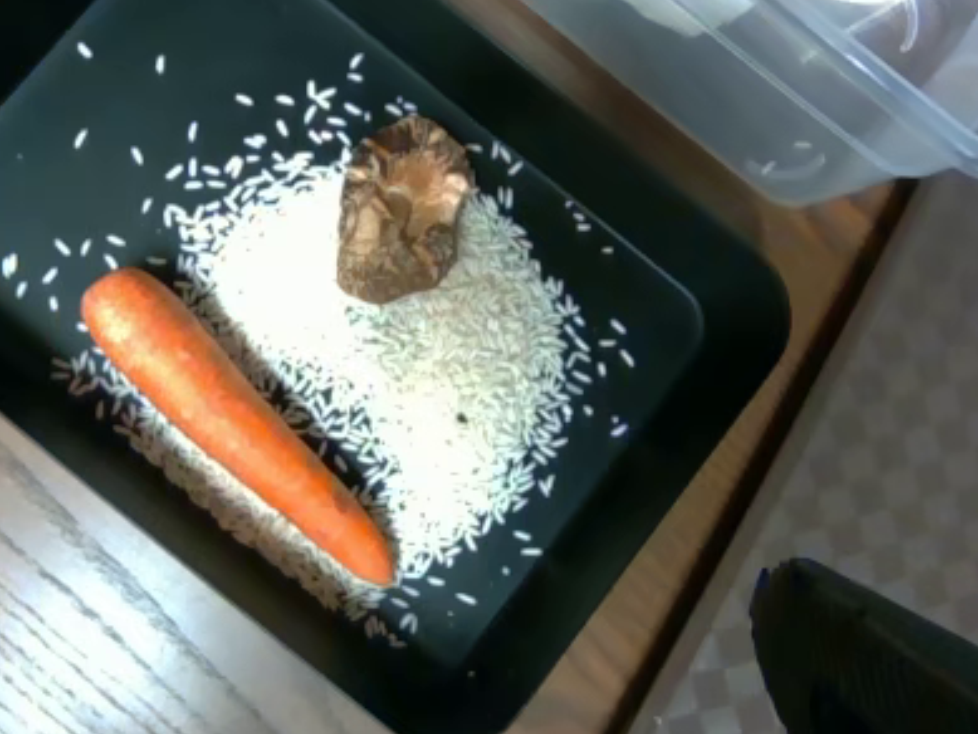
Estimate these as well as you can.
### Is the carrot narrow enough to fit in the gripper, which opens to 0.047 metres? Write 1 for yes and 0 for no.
1

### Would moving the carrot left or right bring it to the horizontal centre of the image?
Right.

